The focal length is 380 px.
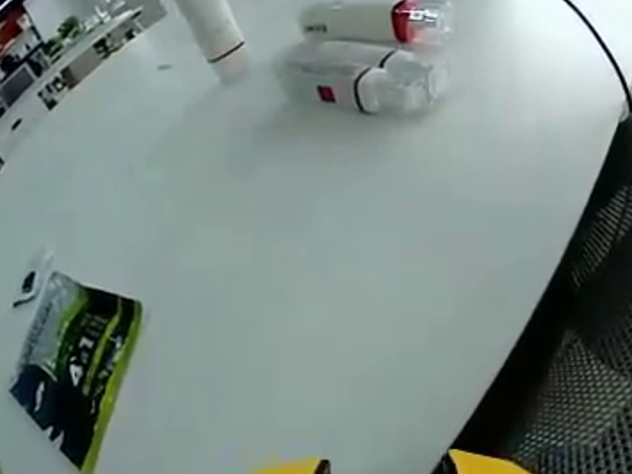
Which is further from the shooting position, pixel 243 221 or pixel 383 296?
pixel 243 221

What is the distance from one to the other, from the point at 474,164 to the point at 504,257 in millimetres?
66

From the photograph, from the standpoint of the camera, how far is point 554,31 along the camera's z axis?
0.927 ft

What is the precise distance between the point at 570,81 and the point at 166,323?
0.333 meters

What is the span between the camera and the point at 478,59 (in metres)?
0.272

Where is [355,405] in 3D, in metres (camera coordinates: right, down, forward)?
(0.015, 0.070, 0.145)

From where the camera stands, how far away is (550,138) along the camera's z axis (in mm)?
197

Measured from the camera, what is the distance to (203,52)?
1.150 ft

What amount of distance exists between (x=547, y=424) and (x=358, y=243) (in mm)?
127

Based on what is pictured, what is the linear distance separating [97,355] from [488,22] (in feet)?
1.470

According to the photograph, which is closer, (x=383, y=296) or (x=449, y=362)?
(x=449, y=362)

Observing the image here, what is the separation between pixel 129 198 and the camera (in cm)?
30.7

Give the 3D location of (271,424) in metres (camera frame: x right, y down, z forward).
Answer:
(-0.022, 0.082, 0.152)

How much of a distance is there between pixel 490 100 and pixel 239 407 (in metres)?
0.248

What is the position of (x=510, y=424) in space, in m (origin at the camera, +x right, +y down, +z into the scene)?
(0.081, 0.080, 0.130)

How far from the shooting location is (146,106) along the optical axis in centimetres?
43.9

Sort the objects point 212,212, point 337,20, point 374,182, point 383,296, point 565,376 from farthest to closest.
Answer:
point 337,20 → point 212,212 → point 374,182 → point 383,296 → point 565,376

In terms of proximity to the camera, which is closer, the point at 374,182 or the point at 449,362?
the point at 449,362

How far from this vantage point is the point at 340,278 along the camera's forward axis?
18.4 cm

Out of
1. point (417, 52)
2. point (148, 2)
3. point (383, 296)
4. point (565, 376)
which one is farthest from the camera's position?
point (148, 2)

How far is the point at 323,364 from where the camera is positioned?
0.527 feet

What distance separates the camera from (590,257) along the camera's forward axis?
0.530ft

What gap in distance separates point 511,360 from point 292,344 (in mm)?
99
